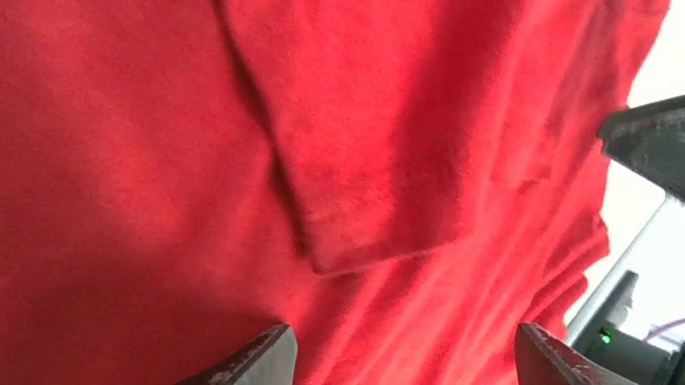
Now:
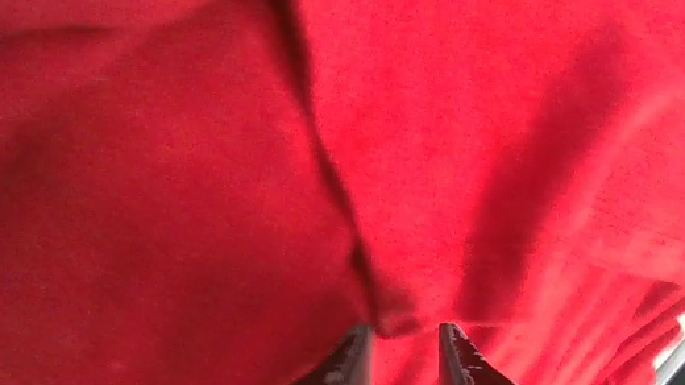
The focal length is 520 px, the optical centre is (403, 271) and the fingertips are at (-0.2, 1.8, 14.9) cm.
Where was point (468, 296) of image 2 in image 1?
[402, 224]
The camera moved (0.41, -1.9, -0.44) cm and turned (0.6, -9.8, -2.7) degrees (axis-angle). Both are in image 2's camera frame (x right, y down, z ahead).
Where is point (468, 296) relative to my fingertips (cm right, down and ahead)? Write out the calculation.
Same point in image 1: (402, 224)
Lens distortion: small
Corrected for the turn = (402, 224) rotated by (-0.6, 9.8, 2.7) degrees = (494, 231)
Disparity in y = 231 − 296 = -65 px
Pixels from centre = 231 − 271 = -40 px
Depth = (focal length × move down − pixels from centre × move ahead) ÷ disparity = (520 × (-1.9) − (-40) × (-0.44)) ÷ (-65) = (-988 − 17.6) ÷ (-65) = -1005.6 ÷ (-65) = 15.5 cm
Right of the camera = (x − centre x) × depth ÷ focal length = (468 − 403) × 15.5 ÷ 520 = 1.9 cm
Down from the camera = (y − centre y) × depth ÷ focal length = (296 − 271) × 15.5 ÷ 520 = 0.7 cm
From the fingertips = (right, down, depth) − fingertips = (1.9, 0.7, 15.5) − (-0.2, 1.8, 14.9) = (2.1, -1.1, 0.6) cm
Is that point where the fingertips would close? maybe
